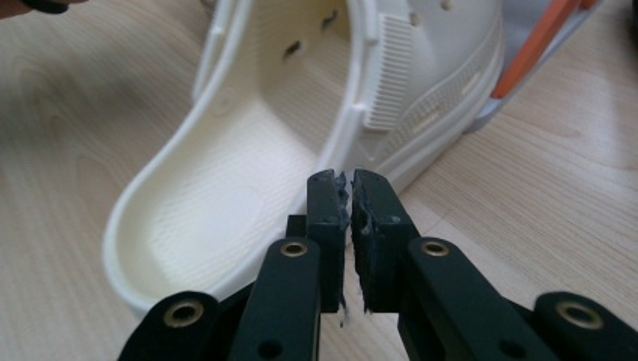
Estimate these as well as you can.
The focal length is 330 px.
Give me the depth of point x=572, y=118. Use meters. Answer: 0.192 metres
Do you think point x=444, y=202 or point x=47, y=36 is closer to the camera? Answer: point x=444, y=202
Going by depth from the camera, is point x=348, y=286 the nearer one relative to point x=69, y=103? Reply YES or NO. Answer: YES
